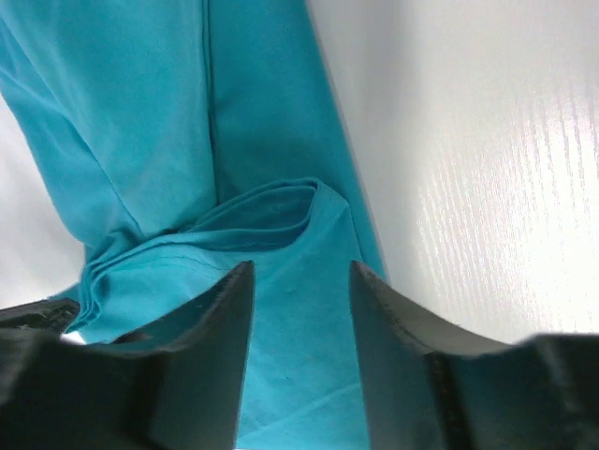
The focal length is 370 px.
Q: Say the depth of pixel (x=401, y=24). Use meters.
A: 0.178 m.
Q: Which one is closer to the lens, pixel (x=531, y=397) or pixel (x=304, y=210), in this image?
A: Pixel (x=531, y=397).
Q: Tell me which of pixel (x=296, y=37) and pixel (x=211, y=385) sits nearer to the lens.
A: Pixel (x=211, y=385).
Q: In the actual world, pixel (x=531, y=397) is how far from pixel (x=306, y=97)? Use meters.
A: 0.188 m.
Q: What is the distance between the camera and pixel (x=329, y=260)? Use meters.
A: 0.212 m.
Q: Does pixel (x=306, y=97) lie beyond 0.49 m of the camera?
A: Nope.
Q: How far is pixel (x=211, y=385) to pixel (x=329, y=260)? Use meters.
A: 0.137 m.
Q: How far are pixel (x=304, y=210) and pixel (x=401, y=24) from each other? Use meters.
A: 0.105 m.
